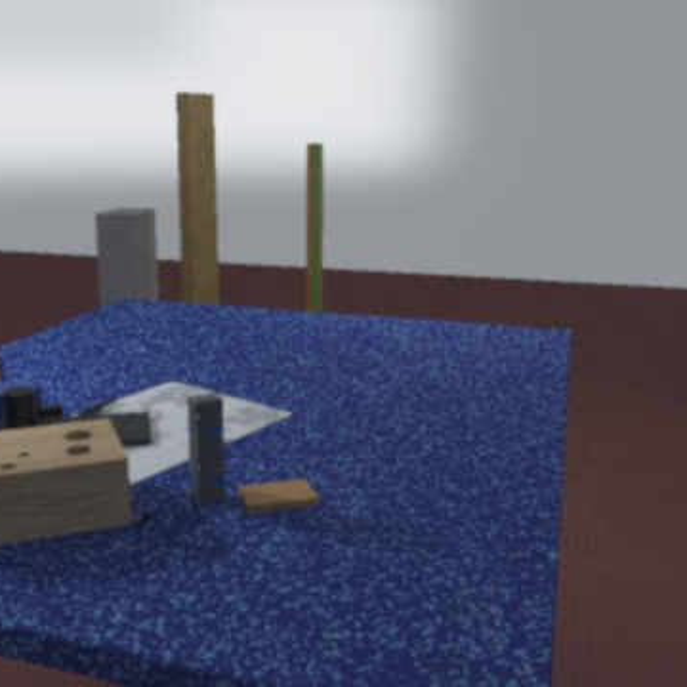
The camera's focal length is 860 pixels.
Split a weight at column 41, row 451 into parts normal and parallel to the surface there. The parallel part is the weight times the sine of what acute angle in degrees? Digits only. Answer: 0
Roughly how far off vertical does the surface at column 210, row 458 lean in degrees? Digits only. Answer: 0
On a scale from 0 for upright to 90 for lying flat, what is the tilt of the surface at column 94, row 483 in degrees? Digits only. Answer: 0
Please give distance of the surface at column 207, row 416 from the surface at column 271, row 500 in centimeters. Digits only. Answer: 10
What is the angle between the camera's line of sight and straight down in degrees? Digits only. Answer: 75
